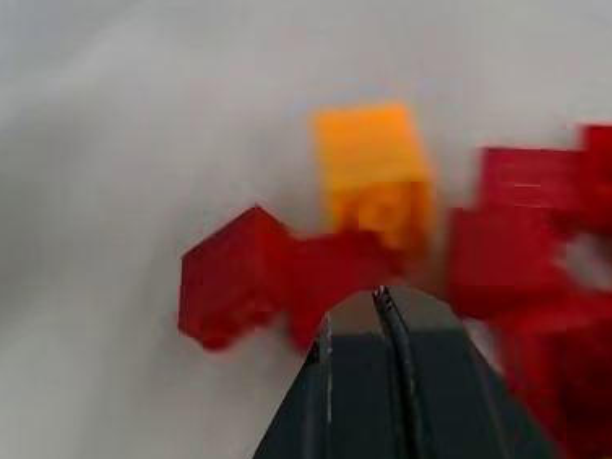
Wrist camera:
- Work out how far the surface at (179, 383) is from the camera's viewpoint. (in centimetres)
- Estimated at 17.8 cm.
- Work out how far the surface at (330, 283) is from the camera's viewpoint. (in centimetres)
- It's roughly 16.7 cm from the lens.
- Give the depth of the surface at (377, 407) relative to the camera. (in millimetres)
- Roughly 64 mm.
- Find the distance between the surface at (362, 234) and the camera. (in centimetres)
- I'd estimate 17.9 cm.
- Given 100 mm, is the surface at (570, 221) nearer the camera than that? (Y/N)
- N.
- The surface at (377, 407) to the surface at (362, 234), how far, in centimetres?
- Close to 11.6 cm.
